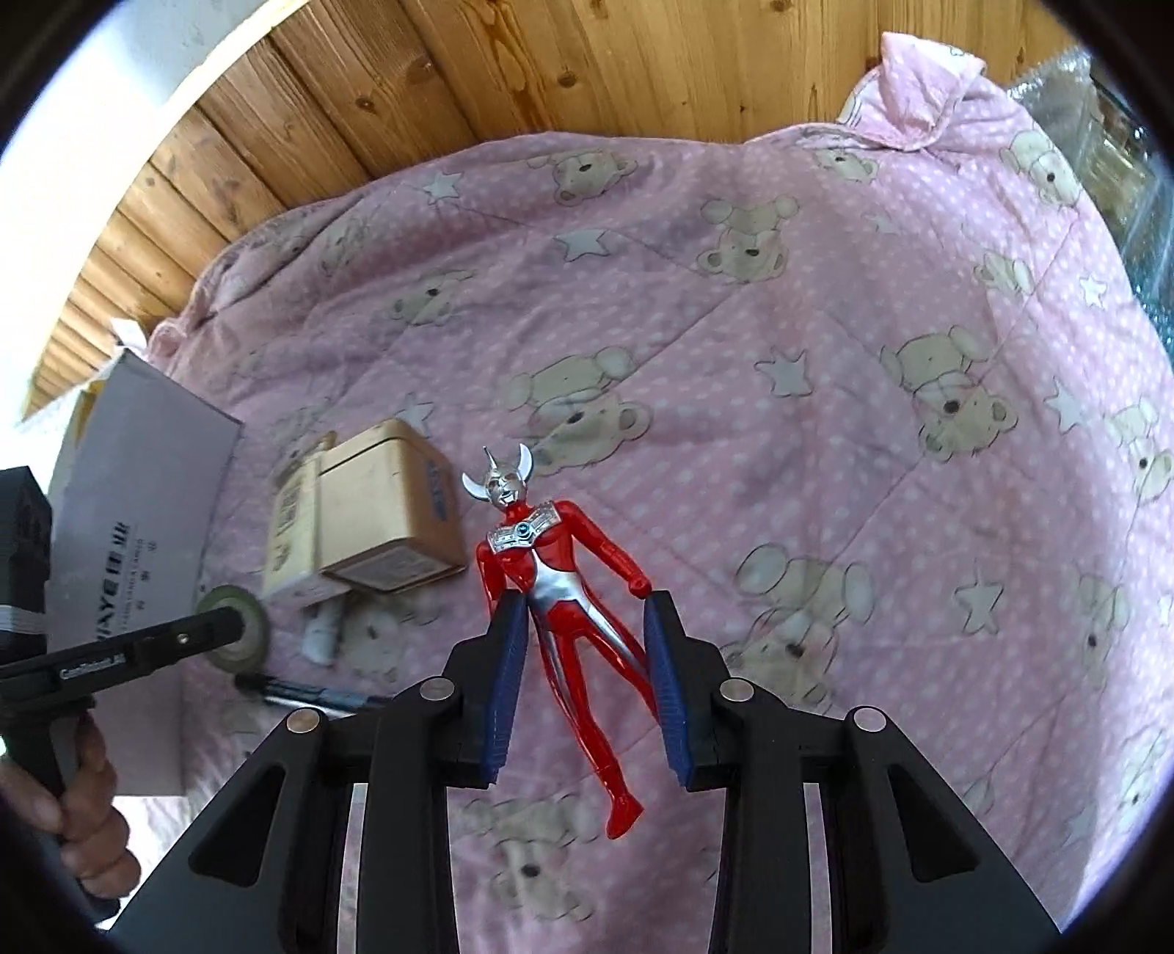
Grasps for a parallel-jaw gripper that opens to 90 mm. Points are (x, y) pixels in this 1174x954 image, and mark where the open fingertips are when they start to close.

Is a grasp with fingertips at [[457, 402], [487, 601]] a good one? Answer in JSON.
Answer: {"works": false, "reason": "slips"}

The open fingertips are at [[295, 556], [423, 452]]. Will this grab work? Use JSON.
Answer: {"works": false, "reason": "too_narrow"}

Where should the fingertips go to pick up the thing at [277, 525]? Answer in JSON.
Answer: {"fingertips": [[351, 427], [359, 604]]}

